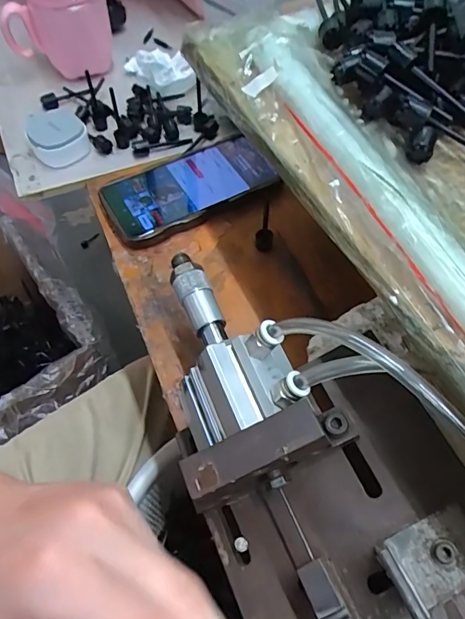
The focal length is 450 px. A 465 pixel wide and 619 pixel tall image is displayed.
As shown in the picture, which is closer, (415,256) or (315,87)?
(415,256)

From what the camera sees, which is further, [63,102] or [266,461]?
[63,102]

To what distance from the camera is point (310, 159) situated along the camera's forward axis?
0.260m

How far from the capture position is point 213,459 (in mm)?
217

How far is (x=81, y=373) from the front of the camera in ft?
2.070

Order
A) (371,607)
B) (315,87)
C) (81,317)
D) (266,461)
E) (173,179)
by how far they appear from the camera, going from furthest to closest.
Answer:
(81,317)
(173,179)
(315,87)
(371,607)
(266,461)

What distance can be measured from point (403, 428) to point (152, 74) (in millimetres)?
424

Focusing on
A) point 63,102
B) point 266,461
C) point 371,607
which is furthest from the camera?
point 63,102

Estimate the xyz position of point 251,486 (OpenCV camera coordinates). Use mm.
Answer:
(11, 108, 272)

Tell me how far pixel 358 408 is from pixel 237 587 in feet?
0.409

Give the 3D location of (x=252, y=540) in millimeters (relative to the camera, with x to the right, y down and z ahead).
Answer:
(12, 136, 264)

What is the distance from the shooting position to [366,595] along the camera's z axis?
0.238 m

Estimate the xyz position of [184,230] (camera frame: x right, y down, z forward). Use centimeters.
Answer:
(-4.3, -7.1, 40.5)

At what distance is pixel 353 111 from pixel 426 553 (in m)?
0.253

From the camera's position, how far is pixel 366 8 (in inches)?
11.64

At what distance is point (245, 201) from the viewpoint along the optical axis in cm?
41.8

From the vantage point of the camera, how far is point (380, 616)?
23.3 centimetres

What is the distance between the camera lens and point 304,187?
0.854 feet

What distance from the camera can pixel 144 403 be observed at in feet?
1.598

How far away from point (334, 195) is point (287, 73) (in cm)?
9.8

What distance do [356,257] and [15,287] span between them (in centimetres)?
77.8

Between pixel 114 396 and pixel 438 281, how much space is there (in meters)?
0.395
